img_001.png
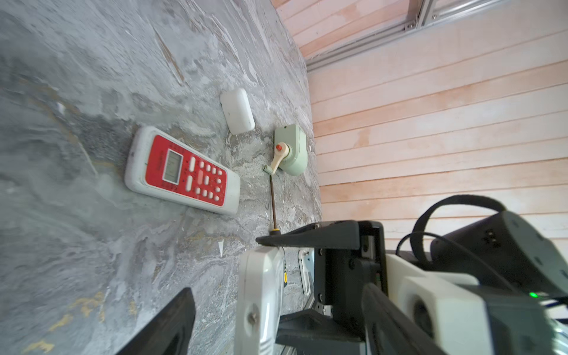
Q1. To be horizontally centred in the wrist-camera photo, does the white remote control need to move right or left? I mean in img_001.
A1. Right.

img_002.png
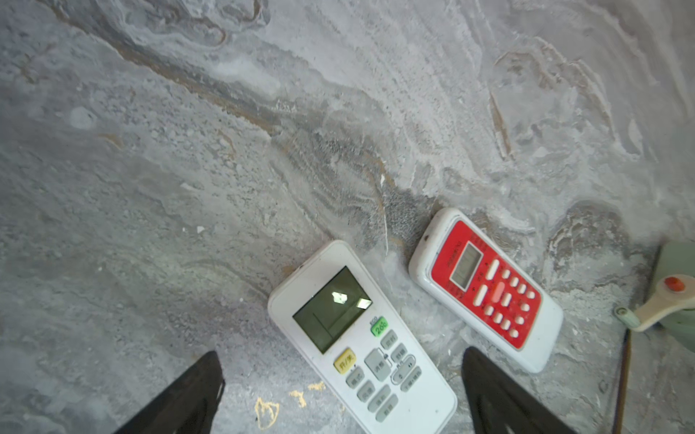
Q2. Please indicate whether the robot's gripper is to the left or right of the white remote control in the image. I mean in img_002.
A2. Left.

